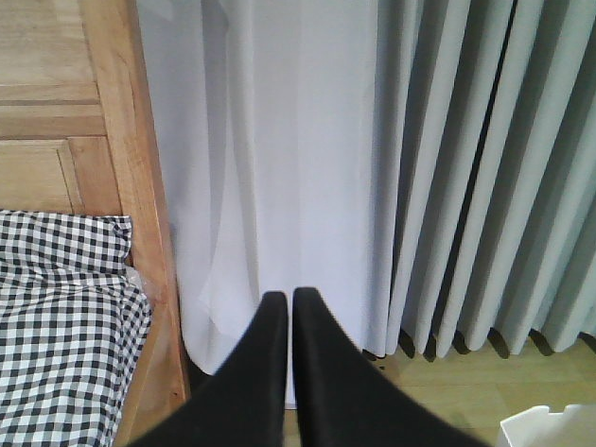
Give me the depth of the spot at pixel (143, 335). [millimetres] No need to be exact. Reply in plain English.
Answer: 799mm from the camera.
Give me the depth of the spot at pixel (401, 245). [millimetres] No need to be exact. Reply in plain English.
Answer: 1127mm from the camera.
Give me the depth of the spot at pixel (556, 252). [millimetres] No need to be exact. Reply in plain English.
Answer: 1163mm from the camera.
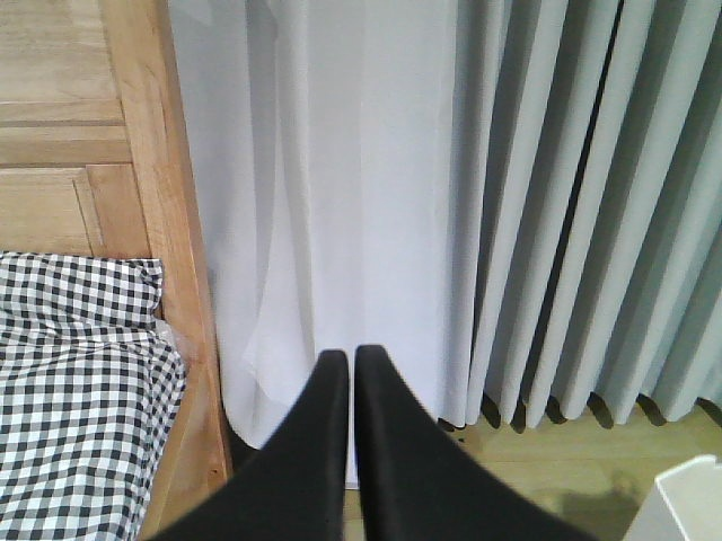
Give me the depth of the spot at pixel (676, 162). [millimetres] No need to be exact. Reply in plain English.
Answer: 1059mm from the camera.
Give me the depth of the spot at pixel (78, 302). [millimetres] No need to be exact. Reply in plain English.
Answer: 791mm from the camera.
Give me the depth of the spot at pixel (293, 62). [millimetres] No need to be exact. Reply in plain English.
Answer: 771mm from the camera.
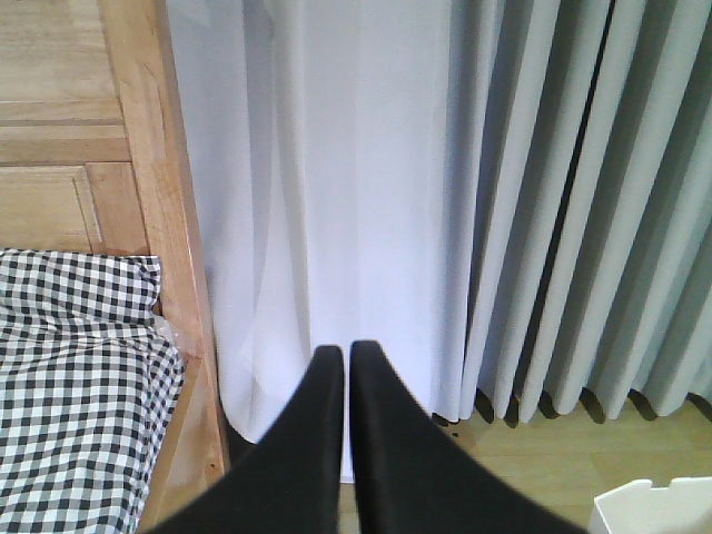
Give me the depth of the spot at pixel (593, 415). [millimetres] No need to be exact. Reply in plain English.
Answer: 1364mm from the camera.
Give me the depth of the spot at pixel (463, 318). [millimetres] No need to be exact. Reply in plain English.
Answer: 1149mm from the camera.
Give me the depth of the spot at pixel (282, 388). [millimetres] No need to be exact. Reply in plain English.
Answer: 1008mm from the camera.
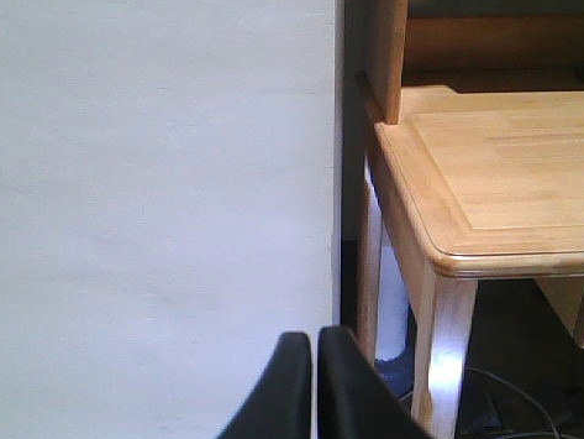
Give me the depth of the spot at pixel (289, 346). [millimetres] No need to be exact. Reply in plain English.
Answer: 106mm from the camera.
Give me the depth of the spot at pixel (162, 43). [millimetres] No need to be exact. Reply in plain English.
Answer: 693mm from the camera.
Give me the depth of the spot at pixel (559, 50). [millimetres] No need to be exact. Reply in plain English.
Answer: 929mm from the camera.
